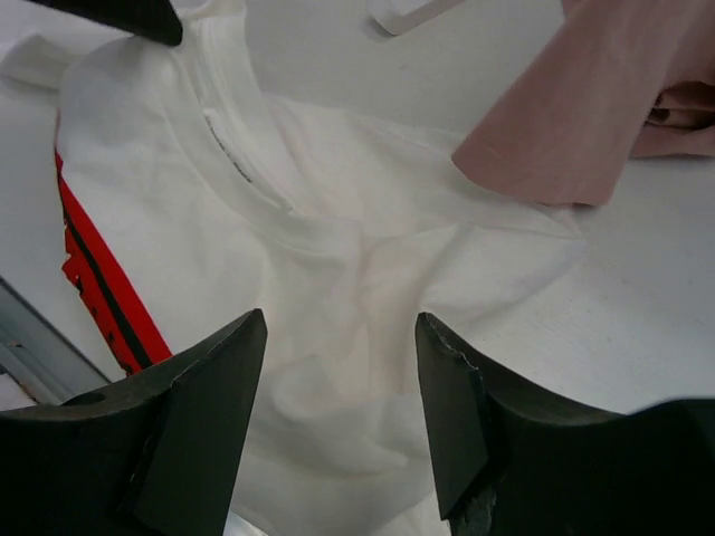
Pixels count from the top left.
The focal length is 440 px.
### What depth would a depth sensor at the camera report for the point at column 143, row 271 in cm? Use a full sentence.
In this image, the depth of the point at column 143, row 271 is roughly 26.2 cm.

### Say the depth of the point at column 674, row 249. Measure in cm. Use a full sentence.
Relative to the camera, the point at column 674, row 249 sits at a depth of 33.0 cm.

### Give the depth of the point at column 285, row 427 relative to the camera. Measure in cm. Use a full sentence.
The point at column 285, row 427 is at a depth of 20.7 cm.

### Which is nearer in depth, the point at column 223, row 201 or the point at column 198, row 412? Use a full sentence.
Of the point at column 223, row 201 and the point at column 198, row 412, the one in front from the camera's view is the point at column 198, row 412.

